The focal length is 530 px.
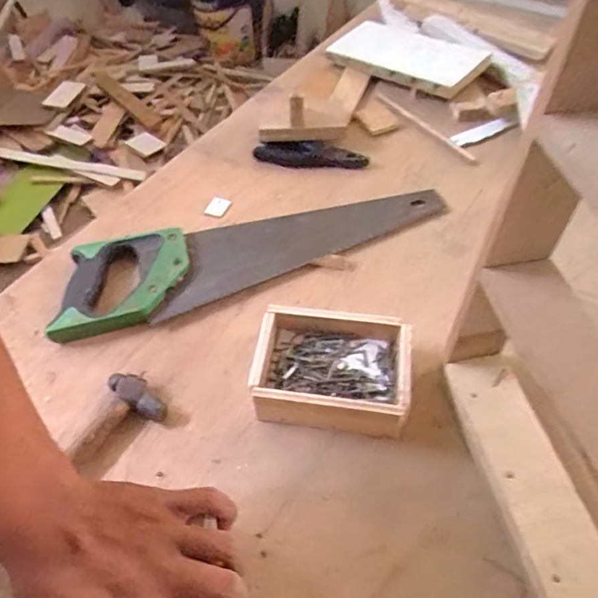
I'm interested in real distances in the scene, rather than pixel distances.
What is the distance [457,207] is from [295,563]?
1.356ft

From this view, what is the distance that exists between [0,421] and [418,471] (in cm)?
29.7

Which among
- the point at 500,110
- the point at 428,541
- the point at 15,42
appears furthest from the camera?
the point at 15,42

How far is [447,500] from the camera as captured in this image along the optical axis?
0.400 meters

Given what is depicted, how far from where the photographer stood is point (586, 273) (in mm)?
583

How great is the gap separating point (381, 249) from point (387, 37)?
1.325 ft

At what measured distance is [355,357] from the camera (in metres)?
0.470

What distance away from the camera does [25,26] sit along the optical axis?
234.4cm

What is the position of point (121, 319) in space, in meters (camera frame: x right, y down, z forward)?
(-0.172, 0.020, 0.511)

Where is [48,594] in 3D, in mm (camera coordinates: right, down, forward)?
(-143, 169, 299)

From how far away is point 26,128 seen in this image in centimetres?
185.4

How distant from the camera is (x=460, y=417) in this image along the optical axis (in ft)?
1.399

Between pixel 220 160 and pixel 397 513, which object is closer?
pixel 397 513

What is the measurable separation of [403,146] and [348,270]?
0.203 m

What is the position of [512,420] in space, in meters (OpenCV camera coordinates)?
(0.165, 0.094, 0.412)

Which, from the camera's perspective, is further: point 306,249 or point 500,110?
point 500,110

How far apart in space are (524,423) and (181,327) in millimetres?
313

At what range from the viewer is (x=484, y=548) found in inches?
14.82

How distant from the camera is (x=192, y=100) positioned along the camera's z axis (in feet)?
6.744

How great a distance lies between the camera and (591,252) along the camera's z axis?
562 mm

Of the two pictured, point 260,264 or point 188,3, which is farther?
point 188,3

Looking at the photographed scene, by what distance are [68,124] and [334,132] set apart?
1632 millimetres

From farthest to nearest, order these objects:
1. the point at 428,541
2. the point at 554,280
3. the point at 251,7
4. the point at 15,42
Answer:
the point at 15,42
the point at 251,7
the point at 428,541
the point at 554,280
